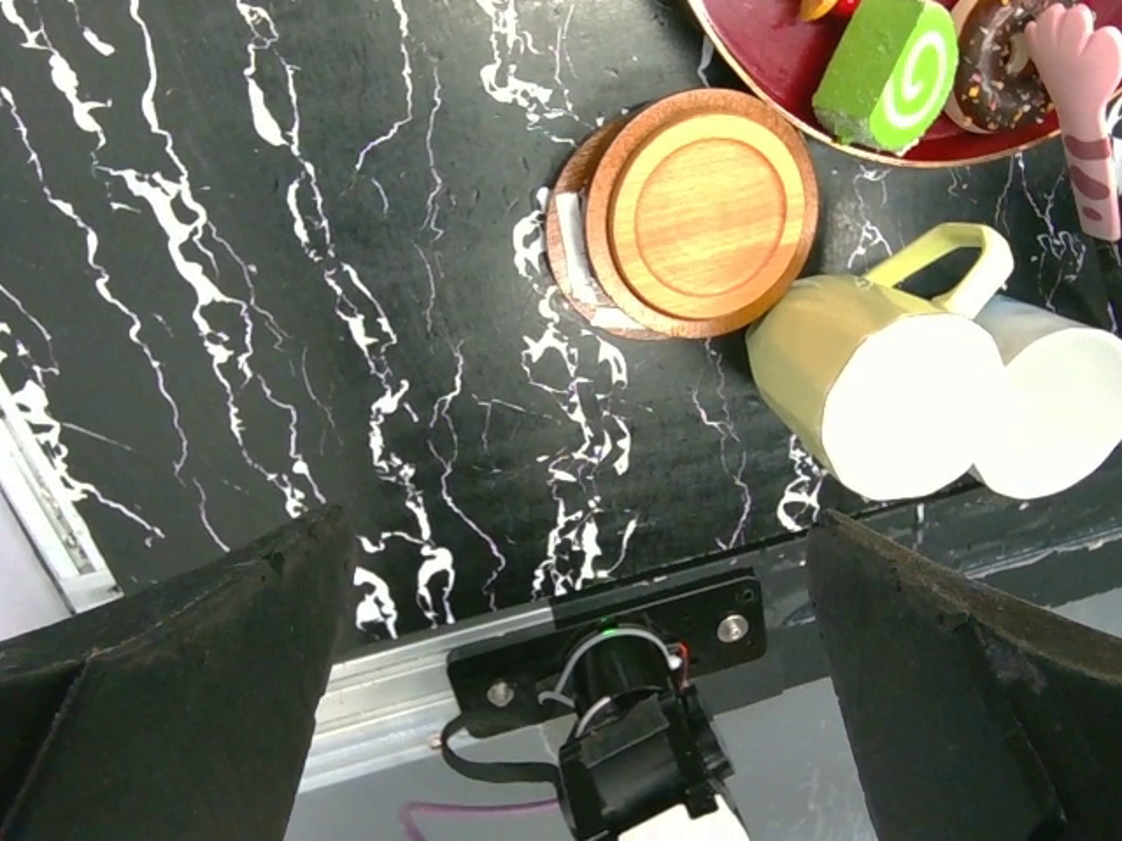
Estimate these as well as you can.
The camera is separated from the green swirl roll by 31 cm.
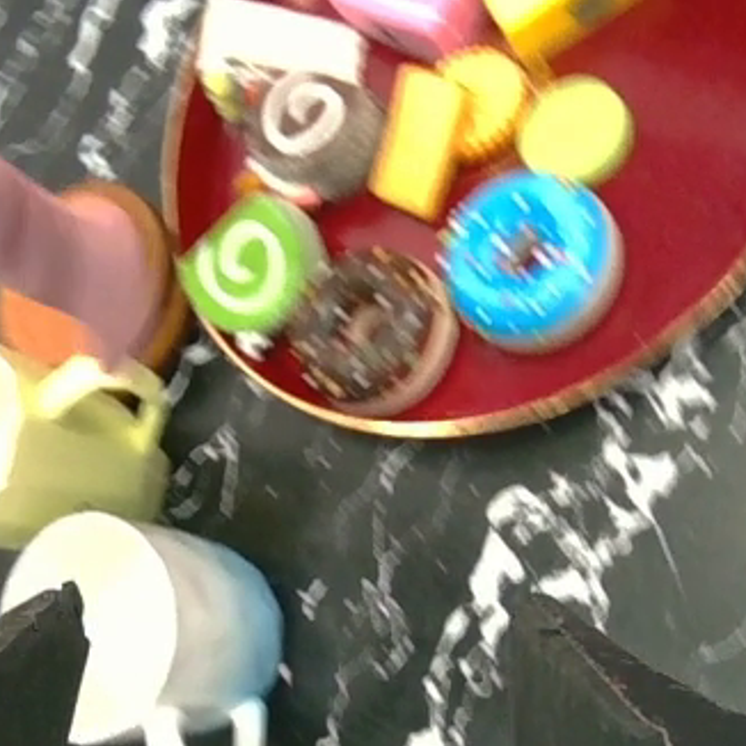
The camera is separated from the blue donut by 38 cm.
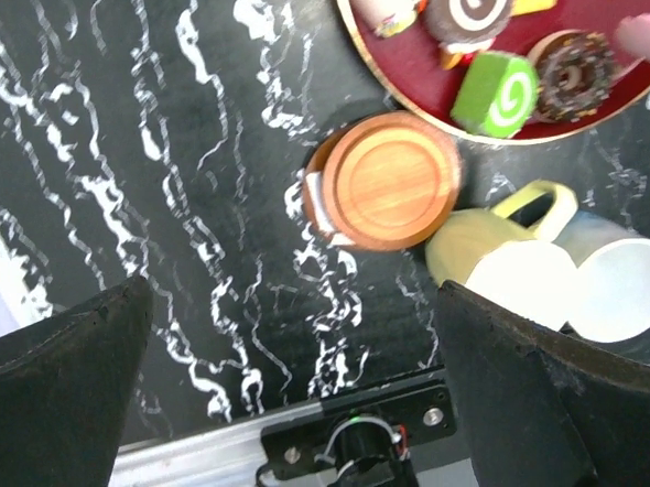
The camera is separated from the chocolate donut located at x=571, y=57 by 35 cm.
